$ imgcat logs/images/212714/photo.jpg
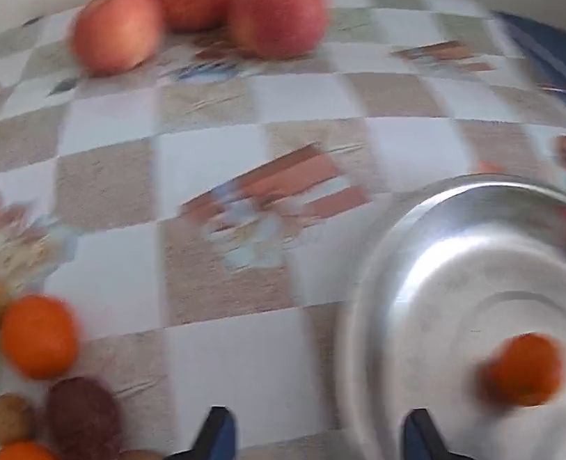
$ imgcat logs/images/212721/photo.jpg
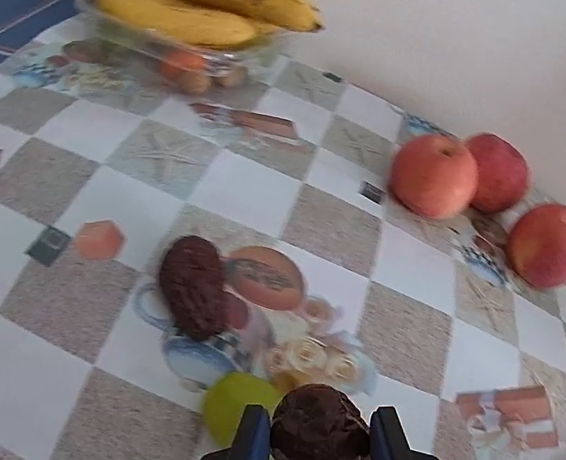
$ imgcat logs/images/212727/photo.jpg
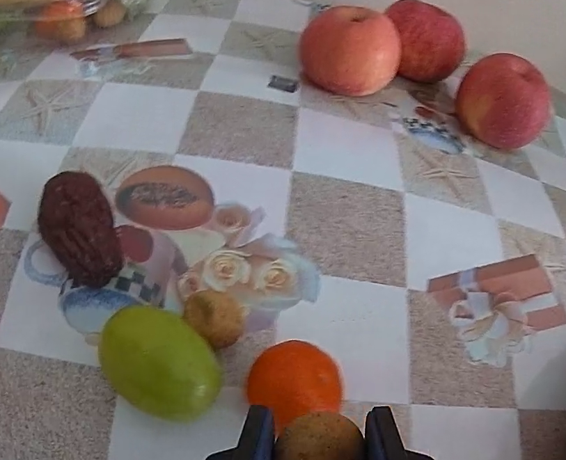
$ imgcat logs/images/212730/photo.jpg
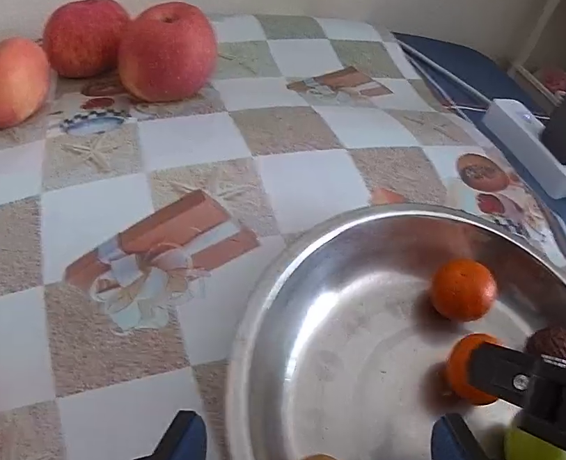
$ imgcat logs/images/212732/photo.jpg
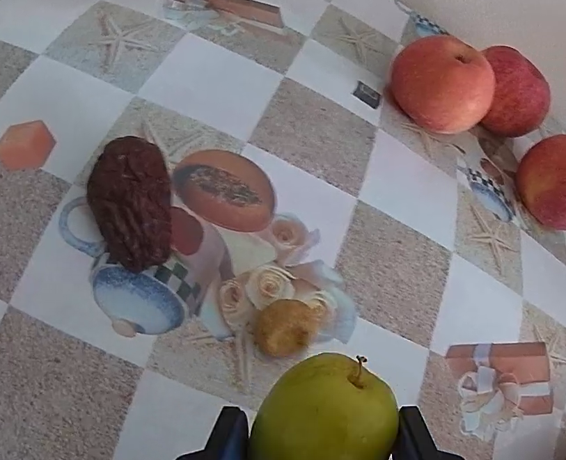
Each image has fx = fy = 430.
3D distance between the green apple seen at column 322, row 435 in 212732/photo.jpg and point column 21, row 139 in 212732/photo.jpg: 18.9 cm
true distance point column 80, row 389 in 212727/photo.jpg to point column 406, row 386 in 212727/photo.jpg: 14.9 cm
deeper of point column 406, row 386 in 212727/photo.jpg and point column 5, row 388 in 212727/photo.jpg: Point column 406, row 386 in 212727/photo.jpg
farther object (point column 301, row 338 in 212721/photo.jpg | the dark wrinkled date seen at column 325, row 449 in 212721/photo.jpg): Point column 301, row 338 in 212721/photo.jpg
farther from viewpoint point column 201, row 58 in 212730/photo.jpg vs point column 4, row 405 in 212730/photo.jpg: Point column 201, row 58 in 212730/photo.jpg
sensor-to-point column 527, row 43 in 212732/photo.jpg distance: 34.2 cm
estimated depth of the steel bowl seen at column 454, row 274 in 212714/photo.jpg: 21.9 cm
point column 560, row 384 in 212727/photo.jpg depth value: 20.0 cm
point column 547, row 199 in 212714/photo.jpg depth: 22.4 cm
